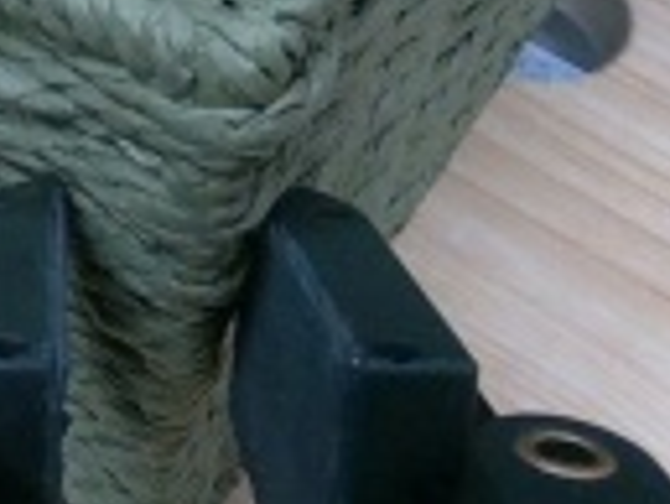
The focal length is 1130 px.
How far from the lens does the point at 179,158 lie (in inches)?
3.60

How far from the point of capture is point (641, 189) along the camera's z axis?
0.806ft

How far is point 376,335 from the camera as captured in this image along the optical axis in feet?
0.264

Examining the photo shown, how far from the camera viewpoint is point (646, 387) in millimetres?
218

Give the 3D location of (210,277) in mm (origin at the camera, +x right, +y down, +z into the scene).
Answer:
(-11, 2, 98)

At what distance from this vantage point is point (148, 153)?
0.302 ft

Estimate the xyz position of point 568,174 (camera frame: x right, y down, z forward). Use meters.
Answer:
(0.044, -0.016, 0.245)

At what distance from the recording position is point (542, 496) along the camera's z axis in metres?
0.073

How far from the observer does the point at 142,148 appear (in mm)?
92

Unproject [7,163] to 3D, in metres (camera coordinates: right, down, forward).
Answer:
(-0.030, -0.008, 0.101)

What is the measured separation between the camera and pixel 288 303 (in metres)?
0.090

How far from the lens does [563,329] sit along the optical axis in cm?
22.2
